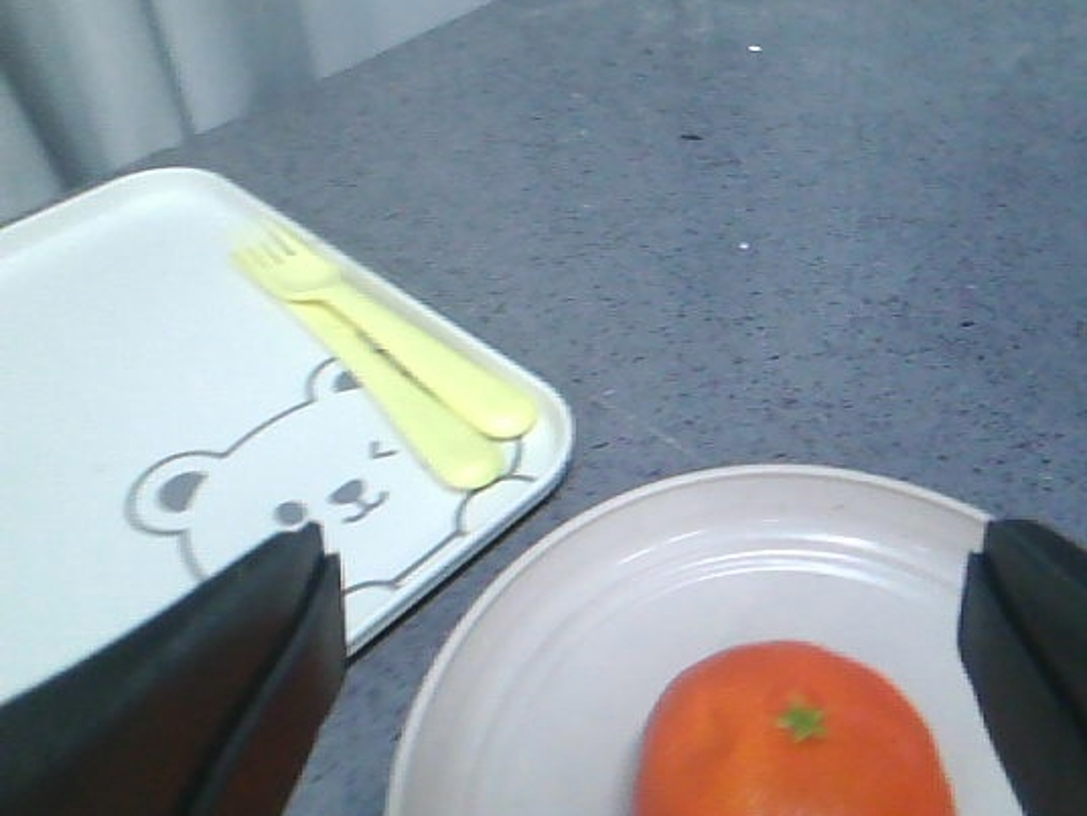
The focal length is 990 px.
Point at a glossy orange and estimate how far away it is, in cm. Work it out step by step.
Location: (791, 768)
Edges: (639, 765), (939, 765)
Size in the image = 939 - 639 = 300 px
Real size ≈ 6.2 cm
Distance = focal length × real size / size in the image = 990 × 6.2 / 300 = 20.5 cm
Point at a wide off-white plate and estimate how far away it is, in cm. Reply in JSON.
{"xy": [692, 565], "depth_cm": 29.1}
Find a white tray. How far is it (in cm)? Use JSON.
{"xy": [173, 411], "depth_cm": 34.8}
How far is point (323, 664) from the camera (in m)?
0.101
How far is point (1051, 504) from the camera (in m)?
0.321
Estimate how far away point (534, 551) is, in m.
0.275
